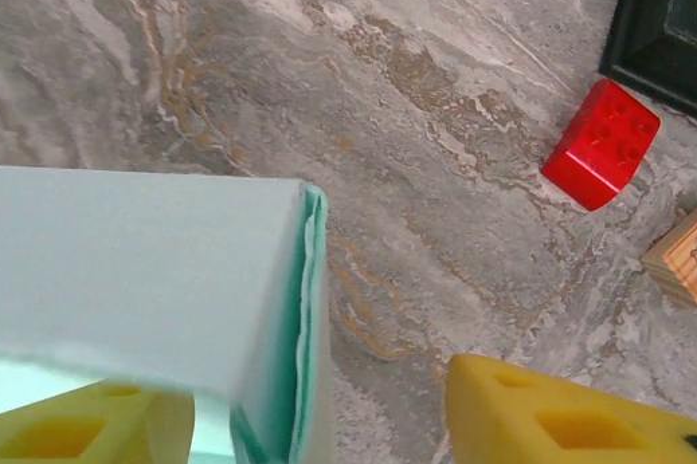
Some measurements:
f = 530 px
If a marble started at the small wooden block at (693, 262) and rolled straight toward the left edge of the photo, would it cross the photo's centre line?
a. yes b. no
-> a
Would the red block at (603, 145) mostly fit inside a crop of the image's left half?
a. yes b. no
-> b
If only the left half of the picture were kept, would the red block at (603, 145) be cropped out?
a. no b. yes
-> b
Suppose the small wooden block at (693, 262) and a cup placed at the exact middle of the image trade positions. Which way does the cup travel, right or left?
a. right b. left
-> a
